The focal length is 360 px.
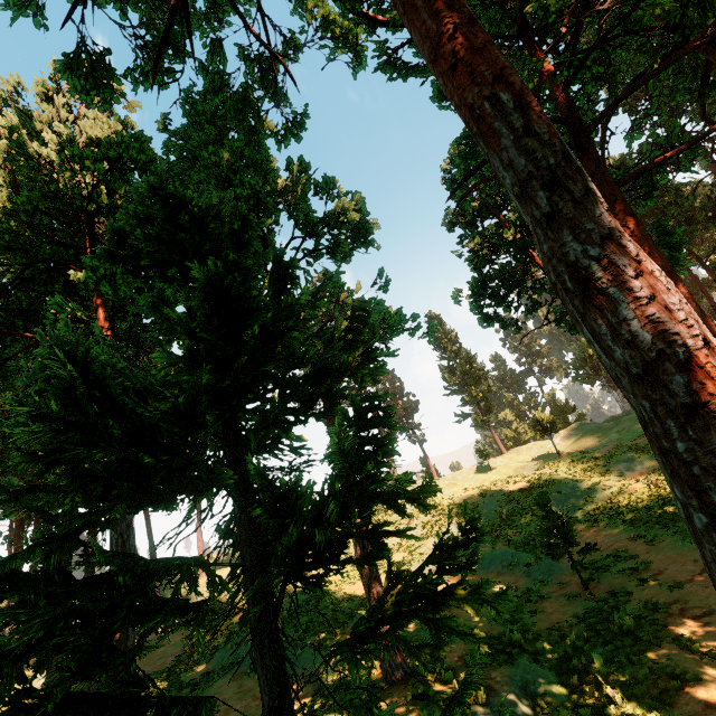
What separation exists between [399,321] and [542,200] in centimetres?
851

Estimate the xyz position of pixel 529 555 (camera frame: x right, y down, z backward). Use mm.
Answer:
(8252, 9489, -17203)

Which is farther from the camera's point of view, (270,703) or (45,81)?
(45,81)

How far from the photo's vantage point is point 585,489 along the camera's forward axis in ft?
77.1

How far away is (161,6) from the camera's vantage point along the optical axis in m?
9.66

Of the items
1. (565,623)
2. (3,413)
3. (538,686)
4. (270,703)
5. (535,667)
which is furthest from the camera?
(3,413)

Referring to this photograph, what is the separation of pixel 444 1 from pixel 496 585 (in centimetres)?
1960

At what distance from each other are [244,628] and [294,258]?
20088 millimetres

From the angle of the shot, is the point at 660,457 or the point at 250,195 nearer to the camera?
the point at 660,457

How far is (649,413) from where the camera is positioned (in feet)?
10.3

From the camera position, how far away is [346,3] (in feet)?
27.9

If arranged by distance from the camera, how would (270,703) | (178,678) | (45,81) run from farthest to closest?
1. (45,81)
2. (178,678)
3. (270,703)

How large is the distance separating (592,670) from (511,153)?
39.6 feet

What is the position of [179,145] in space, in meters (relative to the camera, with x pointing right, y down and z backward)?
(-6.69, -7.95, -13.43)

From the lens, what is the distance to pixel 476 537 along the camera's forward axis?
5.78 metres

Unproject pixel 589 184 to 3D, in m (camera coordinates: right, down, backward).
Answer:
(2.28, -1.71, -3.53)

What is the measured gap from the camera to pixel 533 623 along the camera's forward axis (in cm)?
1233

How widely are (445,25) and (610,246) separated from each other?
10.7 feet

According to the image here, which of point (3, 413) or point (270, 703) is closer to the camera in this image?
point (270, 703)

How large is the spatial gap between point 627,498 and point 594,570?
7.68 m

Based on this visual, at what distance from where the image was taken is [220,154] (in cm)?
987

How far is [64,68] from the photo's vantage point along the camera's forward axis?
328 inches

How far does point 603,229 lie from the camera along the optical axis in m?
3.36
